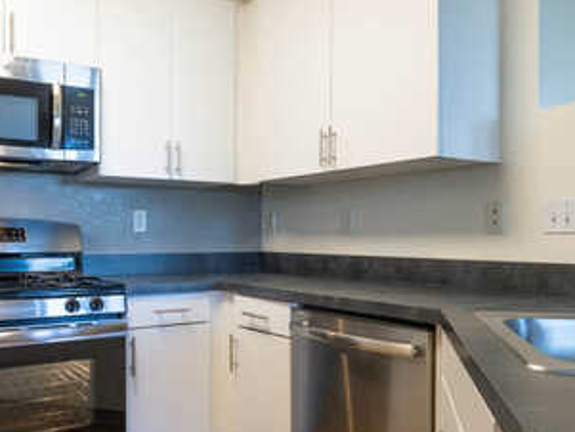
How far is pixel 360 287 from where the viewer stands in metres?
2.29

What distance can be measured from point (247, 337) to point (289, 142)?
861 millimetres

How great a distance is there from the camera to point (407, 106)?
2123 mm

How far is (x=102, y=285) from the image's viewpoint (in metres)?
2.24

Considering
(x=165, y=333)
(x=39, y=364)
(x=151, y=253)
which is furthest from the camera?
(x=151, y=253)

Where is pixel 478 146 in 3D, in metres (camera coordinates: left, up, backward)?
(-0.65, 0.23, -2.16)

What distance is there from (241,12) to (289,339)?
166 cm

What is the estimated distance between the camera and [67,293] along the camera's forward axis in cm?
211

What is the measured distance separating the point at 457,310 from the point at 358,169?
899 mm

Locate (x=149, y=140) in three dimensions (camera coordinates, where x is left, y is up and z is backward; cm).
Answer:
(62, 33, -268)

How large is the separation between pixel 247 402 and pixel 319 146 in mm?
1069

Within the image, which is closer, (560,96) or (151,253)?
(560,96)

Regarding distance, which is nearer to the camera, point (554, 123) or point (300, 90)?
point (554, 123)

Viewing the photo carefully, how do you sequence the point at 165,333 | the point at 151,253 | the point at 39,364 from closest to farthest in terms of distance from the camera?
the point at 39,364 → the point at 165,333 → the point at 151,253

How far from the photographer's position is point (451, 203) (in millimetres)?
2397

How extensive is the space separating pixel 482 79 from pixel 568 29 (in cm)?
36

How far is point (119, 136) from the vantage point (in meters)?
2.59

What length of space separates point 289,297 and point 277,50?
1.18 m

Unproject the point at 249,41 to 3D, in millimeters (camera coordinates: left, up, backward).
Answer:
(191, 823, -2923)

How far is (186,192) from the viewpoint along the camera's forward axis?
3.14m

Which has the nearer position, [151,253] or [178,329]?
[178,329]

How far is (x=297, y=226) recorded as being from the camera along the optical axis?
3135 mm

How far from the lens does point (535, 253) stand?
2.12m
